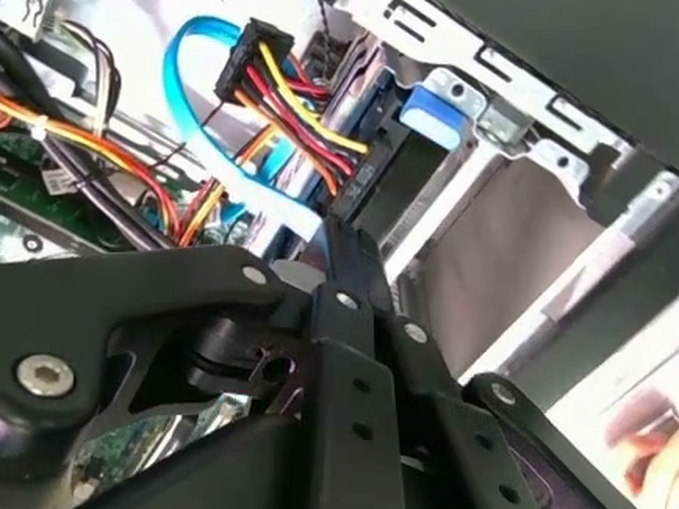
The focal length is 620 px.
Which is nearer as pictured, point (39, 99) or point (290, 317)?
point (290, 317)

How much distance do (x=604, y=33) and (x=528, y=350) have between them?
0.296 feet

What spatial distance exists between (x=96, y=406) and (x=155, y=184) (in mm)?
206

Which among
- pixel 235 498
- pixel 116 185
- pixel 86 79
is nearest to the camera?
pixel 235 498

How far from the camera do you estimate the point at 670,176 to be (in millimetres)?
165

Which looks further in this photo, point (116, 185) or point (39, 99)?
point (116, 185)

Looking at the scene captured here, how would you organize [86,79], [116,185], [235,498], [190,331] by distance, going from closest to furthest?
1. [235,498]
2. [190,331]
3. [116,185]
4. [86,79]

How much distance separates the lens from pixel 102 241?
1.028 ft

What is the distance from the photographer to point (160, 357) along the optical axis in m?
0.106

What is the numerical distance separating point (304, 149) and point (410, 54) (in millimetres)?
41

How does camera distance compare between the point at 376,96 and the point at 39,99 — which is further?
the point at 39,99

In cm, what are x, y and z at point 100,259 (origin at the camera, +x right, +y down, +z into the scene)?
(-3.8, 0.1, 9.5)

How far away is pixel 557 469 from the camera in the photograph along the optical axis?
10.6 cm

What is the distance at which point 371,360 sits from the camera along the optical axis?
101 mm

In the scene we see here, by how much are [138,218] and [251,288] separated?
0.181m

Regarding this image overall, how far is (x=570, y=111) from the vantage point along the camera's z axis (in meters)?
0.157

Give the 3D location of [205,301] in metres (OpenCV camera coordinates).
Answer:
(-0.023, 0.008, 0.103)

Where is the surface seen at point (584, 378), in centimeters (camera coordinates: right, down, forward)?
(7.4, 3.8, 19.0)

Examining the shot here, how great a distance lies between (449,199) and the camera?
18.7cm

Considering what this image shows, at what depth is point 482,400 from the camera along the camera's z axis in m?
0.116

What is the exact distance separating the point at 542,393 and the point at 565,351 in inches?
0.66

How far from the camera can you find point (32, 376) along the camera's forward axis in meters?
0.068

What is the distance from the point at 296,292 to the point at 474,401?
0.041 m
